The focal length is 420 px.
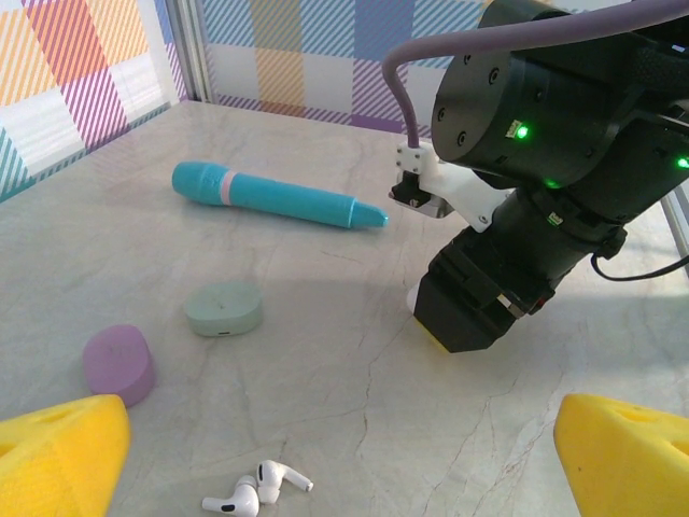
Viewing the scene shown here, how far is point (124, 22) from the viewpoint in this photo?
61.2cm

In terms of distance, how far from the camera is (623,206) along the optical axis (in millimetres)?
202

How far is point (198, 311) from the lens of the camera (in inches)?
12.50

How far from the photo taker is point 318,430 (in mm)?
273

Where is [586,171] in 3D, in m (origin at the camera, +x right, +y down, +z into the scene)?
(0.107, -0.038, 0.181)

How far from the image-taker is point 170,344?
32.6cm

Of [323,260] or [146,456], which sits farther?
[323,260]

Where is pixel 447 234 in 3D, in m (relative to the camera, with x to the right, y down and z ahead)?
(0.112, -0.026, 0.435)

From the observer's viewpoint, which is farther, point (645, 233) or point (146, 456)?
point (645, 233)

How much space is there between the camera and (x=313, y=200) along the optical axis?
42.9 cm

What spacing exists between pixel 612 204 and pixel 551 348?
0.515 feet

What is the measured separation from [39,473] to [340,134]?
59.6 cm

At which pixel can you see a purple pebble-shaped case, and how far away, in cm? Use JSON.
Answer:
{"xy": [120, 363], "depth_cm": 28.2}

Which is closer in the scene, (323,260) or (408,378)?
(408,378)

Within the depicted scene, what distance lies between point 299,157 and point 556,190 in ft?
1.283

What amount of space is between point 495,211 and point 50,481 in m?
0.246

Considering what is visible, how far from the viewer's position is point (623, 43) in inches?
6.22

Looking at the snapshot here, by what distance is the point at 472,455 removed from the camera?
10.29 inches
